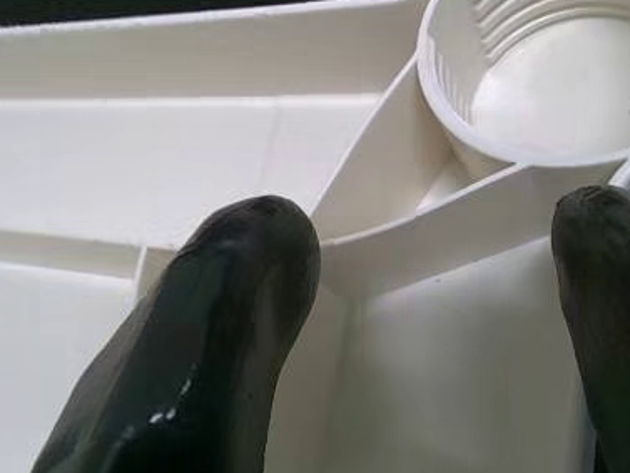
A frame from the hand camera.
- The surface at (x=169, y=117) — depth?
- 0.193m
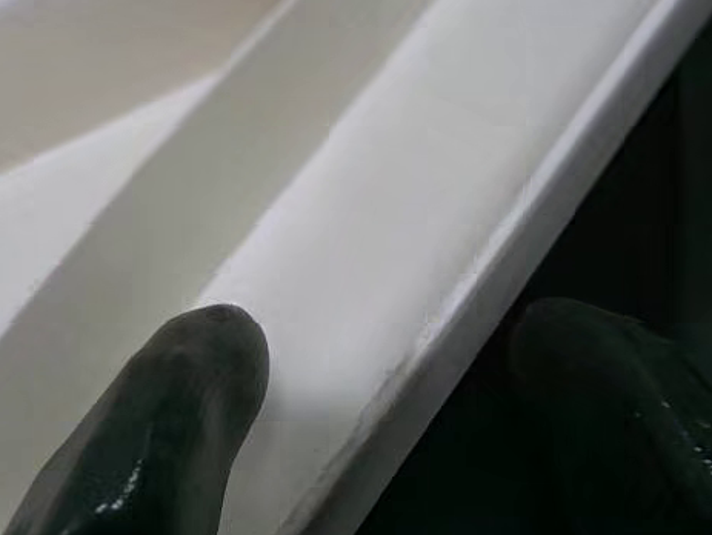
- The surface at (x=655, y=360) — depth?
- 0.072m
